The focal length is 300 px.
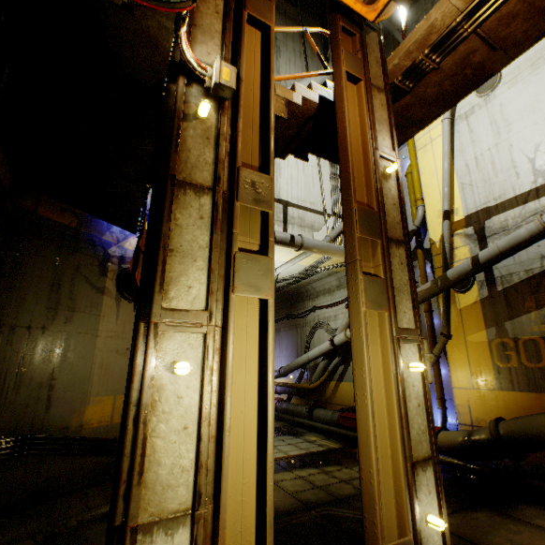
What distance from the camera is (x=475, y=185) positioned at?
9733 mm

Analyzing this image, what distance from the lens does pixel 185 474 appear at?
8.11ft

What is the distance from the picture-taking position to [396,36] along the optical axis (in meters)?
13.1

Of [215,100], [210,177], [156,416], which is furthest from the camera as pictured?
[215,100]

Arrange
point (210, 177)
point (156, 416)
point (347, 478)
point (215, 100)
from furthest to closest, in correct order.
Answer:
point (347, 478) → point (215, 100) → point (210, 177) → point (156, 416)

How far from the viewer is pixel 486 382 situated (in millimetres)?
8513

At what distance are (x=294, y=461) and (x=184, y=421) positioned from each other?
7.42m

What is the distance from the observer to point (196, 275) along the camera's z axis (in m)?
2.98

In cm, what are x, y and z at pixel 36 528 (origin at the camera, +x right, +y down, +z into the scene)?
(-382, 415, 486)

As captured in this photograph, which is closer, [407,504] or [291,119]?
[407,504]

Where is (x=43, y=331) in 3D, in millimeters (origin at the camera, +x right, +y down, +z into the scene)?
(-4112, 1060, 5503)

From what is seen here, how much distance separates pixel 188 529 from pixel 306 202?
10.7 m

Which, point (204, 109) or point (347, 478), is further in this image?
point (347, 478)

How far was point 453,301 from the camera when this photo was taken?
32.1 ft

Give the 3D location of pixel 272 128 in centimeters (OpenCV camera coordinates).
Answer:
(1, -183, 389)

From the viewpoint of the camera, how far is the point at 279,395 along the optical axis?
62.2ft

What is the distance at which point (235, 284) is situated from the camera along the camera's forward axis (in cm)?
304

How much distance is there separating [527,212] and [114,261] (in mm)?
10967

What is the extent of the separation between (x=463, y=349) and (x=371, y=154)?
25.2 ft

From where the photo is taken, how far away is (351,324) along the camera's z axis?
388 centimetres

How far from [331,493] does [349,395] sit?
748 cm

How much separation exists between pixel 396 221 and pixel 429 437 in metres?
3.10
